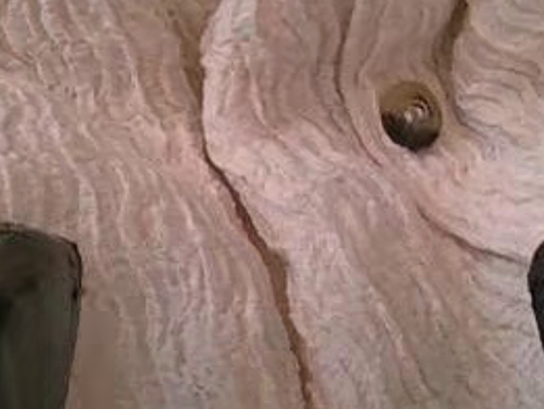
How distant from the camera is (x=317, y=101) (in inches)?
4.79

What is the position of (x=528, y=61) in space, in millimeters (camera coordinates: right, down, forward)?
(38, -21, 127)

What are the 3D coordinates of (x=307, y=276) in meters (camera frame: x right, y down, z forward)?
(0.004, 0.009, 0.109)

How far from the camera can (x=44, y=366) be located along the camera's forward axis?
3.19 inches

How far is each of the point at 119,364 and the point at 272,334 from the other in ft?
0.062

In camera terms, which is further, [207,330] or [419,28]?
[419,28]

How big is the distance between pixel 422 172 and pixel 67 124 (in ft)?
0.166

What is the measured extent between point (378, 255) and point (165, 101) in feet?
0.119

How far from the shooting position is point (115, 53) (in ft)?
0.376

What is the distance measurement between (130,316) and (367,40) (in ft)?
0.178

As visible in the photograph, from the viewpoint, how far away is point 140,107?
11.4 cm

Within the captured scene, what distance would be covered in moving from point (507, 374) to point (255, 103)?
0.049 metres

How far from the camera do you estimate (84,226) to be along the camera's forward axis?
100mm

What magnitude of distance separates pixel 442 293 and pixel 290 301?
20mm

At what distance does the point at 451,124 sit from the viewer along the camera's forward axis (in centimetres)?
12.8

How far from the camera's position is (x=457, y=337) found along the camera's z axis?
11.0cm

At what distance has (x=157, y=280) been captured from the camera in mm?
102

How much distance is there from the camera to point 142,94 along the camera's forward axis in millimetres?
115

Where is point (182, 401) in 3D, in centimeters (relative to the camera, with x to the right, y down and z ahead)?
(-1.0, 2.3, 9.8)
